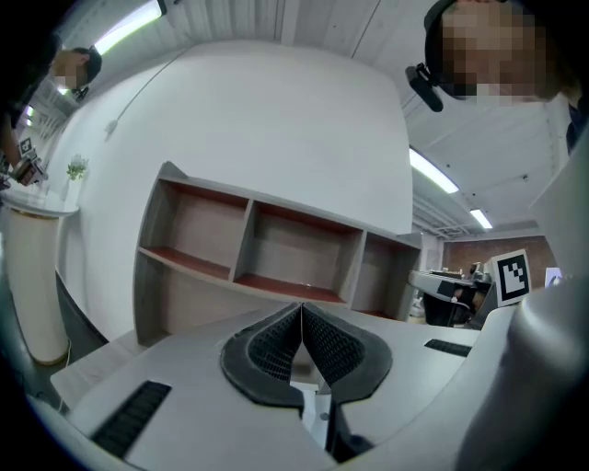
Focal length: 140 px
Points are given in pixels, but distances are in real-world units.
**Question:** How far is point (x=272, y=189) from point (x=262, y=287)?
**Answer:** 11.4 inches

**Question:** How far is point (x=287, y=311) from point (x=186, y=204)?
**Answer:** 19.0 inches

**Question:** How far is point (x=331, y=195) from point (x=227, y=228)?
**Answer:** 13.8 inches

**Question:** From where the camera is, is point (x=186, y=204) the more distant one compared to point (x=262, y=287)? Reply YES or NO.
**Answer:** YES

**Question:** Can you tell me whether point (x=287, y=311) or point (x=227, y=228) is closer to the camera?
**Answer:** Point (x=287, y=311)

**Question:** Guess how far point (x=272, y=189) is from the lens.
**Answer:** 16.5 inches

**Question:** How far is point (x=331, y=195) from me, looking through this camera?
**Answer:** 17.7 inches

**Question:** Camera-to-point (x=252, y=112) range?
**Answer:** 16.0 inches

